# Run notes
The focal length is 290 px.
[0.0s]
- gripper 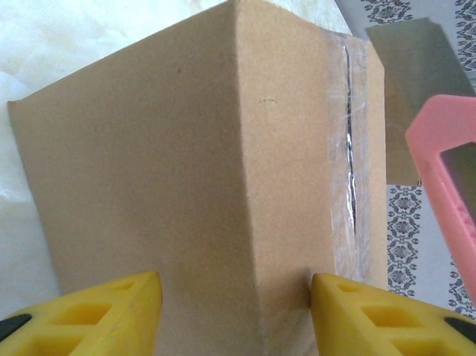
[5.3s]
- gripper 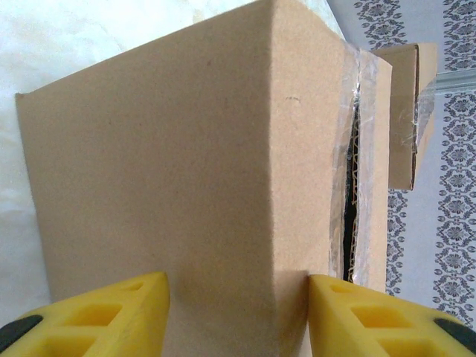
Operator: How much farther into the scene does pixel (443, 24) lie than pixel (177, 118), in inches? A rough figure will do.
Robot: 18 inches.
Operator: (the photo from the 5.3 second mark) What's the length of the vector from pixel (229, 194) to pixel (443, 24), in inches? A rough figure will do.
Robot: 27 inches.
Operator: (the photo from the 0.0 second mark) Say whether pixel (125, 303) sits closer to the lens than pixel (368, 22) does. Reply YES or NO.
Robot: YES.
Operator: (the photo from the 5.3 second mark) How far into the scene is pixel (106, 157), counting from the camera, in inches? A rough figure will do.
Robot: 4 inches.
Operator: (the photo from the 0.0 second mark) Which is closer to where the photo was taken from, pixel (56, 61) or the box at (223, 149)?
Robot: The box at (223, 149).
